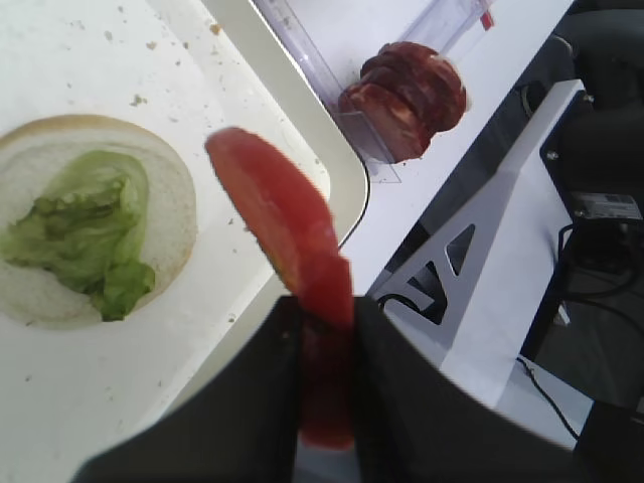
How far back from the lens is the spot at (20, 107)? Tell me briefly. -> 19.9 centimeters.
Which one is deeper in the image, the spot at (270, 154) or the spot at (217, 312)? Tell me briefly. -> Farther: the spot at (217, 312)
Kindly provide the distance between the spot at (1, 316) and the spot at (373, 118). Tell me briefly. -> About 19.5 centimeters apart.
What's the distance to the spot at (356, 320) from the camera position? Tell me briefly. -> The camera is 10.3 centimeters from the spot at (356, 320).
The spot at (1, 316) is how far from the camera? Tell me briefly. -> It's 20.4 centimeters away.
